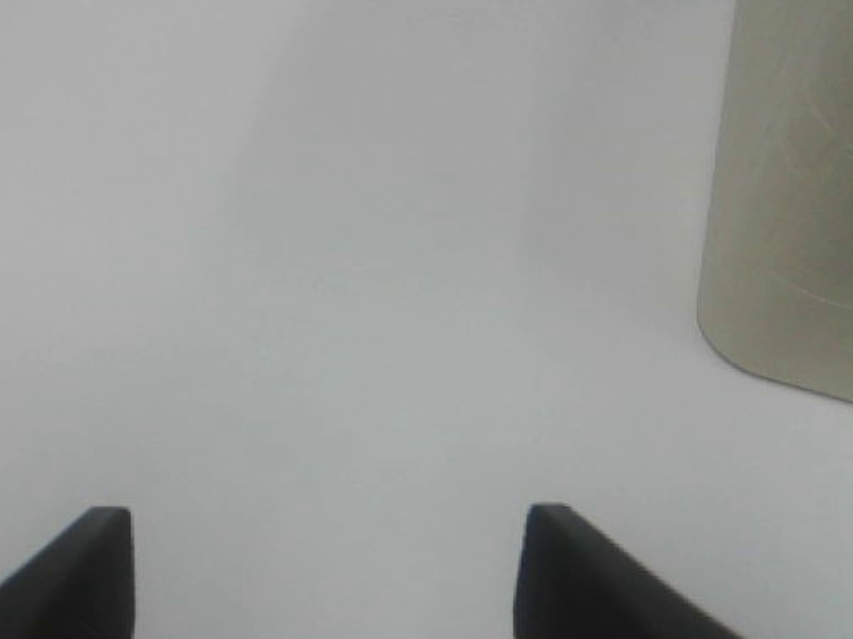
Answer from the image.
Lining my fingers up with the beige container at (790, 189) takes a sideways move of 17.6 cm right.
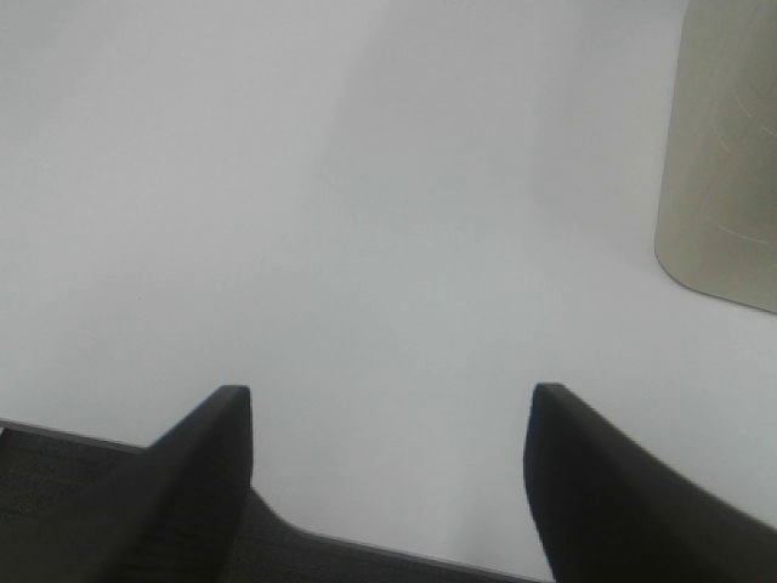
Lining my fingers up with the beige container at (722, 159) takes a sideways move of 17.6 cm right.
